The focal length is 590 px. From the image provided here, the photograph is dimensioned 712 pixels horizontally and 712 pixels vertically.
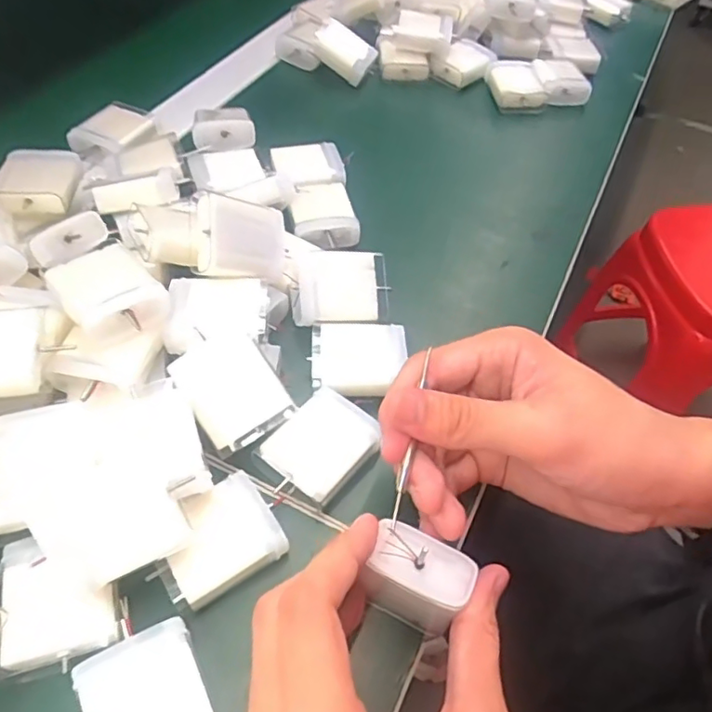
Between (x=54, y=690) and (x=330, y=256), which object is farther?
(x=330, y=256)

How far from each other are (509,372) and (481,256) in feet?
0.524

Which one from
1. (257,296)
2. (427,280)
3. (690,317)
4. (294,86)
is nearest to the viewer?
(257,296)

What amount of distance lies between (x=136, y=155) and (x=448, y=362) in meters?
0.266

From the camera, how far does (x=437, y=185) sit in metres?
0.425

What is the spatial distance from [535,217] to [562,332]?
0.734 metres

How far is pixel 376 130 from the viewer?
0.461 metres

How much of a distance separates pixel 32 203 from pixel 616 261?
35.31 inches

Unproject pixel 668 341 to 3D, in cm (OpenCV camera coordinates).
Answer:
(46.4, -2.1, 87.3)

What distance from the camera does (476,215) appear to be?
416mm

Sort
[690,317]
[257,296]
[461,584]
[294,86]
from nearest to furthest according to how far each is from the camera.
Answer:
[461,584] → [257,296] → [294,86] → [690,317]

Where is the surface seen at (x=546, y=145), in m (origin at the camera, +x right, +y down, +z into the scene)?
(0.156, -0.172, 0.482)

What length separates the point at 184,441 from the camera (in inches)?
9.99

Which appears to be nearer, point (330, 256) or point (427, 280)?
point (330, 256)

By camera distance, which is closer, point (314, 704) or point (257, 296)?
point (314, 704)

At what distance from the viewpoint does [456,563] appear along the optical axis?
0.714 feet

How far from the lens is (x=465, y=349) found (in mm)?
255

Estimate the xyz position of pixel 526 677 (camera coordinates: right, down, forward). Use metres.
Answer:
(0.116, 0.219, 0.401)

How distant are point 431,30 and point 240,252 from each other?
1.166 feet

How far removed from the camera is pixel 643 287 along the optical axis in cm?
91.9

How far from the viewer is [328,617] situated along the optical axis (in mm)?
179

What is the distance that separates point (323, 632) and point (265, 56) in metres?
0.500

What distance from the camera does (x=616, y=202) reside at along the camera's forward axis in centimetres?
184.5
